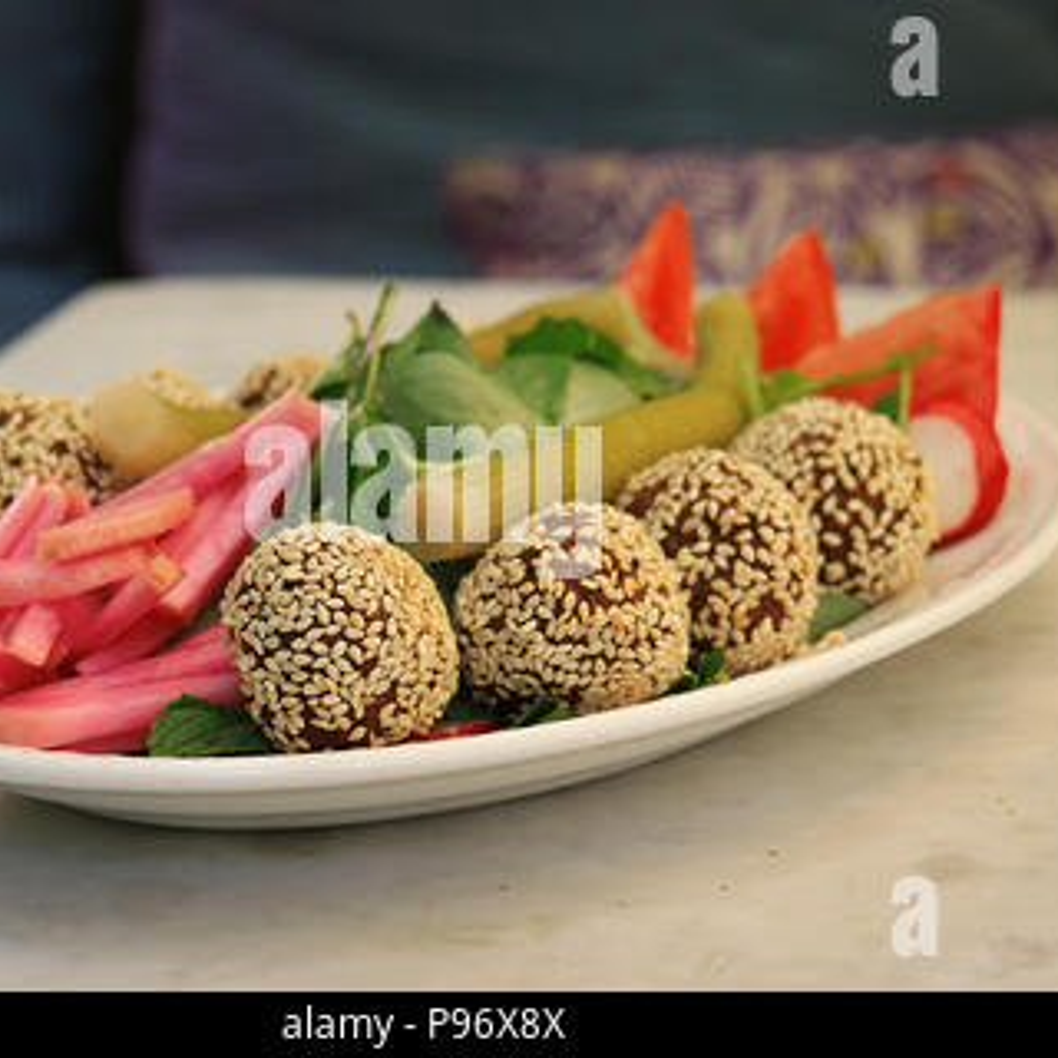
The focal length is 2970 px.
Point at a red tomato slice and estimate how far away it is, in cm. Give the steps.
Pixel: (934, 371)
Endpoints: (798, 368), (1000, 338)
Apparent span = √((1000 - 798)² + (368 - 338)²) = 204 px
Physical span ≈ 4.7 cm
Distance from the camera = focal length × physical span / apparent span = 2970 × 4.7 / 204 = 68.4 cm
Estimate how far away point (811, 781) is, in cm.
58.1
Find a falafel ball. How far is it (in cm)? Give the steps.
Pixel: (573, 613)
Endpoints: (461, 629), (682, 596)
Apparent span = √((682 - 461)² + (629 - 596)²) = 223 px
Physical span ≈ 4.2 cm
Distance from the camera = focal length × physical span / apparent span = 2970 × 4.2 / 223 = 55.9 cm
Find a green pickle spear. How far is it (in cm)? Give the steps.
Pixel: (616, 444)
Endpoints: (408, 543), (758, 352)
Apparent span = √((758 - 408)² + (543 - 352)²) = 399 px
Physical span ≈ 8.5 cm
Distance from the camera = focal length × physical span / apparent span = 2970 × 8.5 / 399 = 63.3 cm
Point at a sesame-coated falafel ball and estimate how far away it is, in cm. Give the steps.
Pixel: (338, 639)
Endpoints: (252, 553), (428, 729)
Apparent span = √((428 - 252)² + (729 - 553)²) = 249 px
Physical span ≈ 4.5 cm
Distance from the camera = focal length × physical span / apparent span = 2970 × 4.5 / 249 = 53.7 cm
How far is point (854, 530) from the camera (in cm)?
61.4
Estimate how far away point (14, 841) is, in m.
0.565
